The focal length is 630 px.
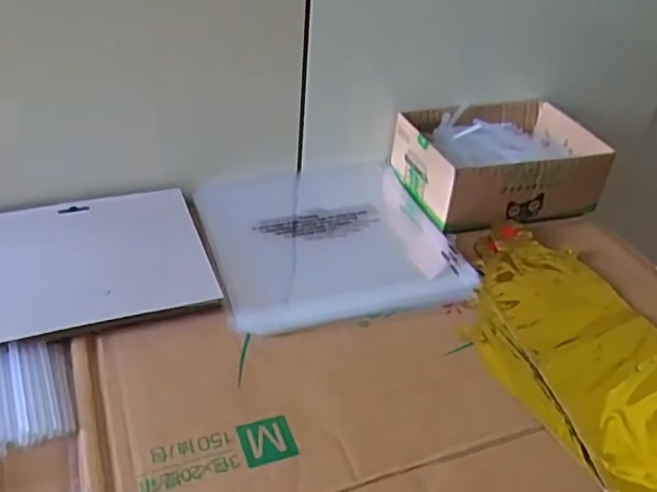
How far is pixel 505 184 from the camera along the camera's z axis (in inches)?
23.61

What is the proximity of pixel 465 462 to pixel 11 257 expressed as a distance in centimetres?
38.5

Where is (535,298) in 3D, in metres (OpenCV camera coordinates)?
(0.177, 0.045, 0.541)

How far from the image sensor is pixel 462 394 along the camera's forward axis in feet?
1.500

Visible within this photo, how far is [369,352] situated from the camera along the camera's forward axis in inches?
18.97

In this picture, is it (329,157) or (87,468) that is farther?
(329,157)

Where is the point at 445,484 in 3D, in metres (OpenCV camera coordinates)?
(0.072, 0.148, 0.392)

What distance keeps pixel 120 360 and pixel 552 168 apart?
1.396 ft

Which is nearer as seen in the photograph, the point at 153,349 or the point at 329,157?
the point at 153,349

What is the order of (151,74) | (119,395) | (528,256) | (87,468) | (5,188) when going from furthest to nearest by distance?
1. (151,74)
2. (5,188)
3. (528,256)
4. (119,395)
5. (87,468)

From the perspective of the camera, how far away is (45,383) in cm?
43.1

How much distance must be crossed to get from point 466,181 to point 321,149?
21.3 centimetres

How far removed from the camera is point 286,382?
44.9 centimetres

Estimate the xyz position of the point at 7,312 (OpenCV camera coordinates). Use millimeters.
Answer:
(-236, 49, 466)

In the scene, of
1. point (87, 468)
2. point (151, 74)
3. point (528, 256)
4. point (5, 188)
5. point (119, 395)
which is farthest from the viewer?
point (151, 74)

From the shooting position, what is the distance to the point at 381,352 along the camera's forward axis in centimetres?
48.4

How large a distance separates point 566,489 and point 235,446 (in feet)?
0.688

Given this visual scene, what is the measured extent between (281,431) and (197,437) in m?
0.054

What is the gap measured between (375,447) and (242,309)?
0.519 feet

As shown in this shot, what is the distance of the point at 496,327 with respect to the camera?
51.0 cm

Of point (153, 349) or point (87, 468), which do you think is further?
point (153, 349)

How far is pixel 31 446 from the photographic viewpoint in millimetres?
396

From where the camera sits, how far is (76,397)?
1.402 ft
